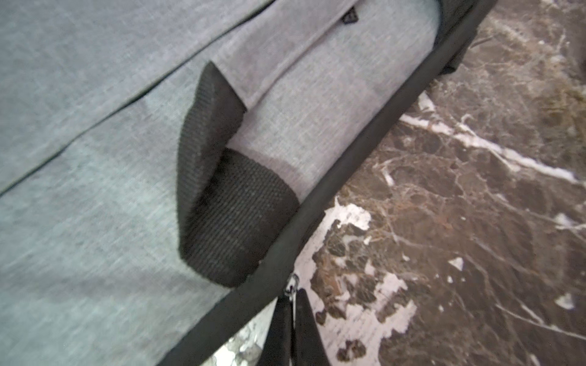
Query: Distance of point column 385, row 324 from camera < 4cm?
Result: No
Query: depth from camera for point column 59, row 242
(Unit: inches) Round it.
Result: Approximately 3in
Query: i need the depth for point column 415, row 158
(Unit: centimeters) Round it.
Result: Approximately 12cm
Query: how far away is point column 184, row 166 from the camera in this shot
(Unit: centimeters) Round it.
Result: Approximately 7cm
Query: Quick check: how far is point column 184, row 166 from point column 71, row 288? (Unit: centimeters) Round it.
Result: Approximately 5cm
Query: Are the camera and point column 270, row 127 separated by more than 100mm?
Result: No
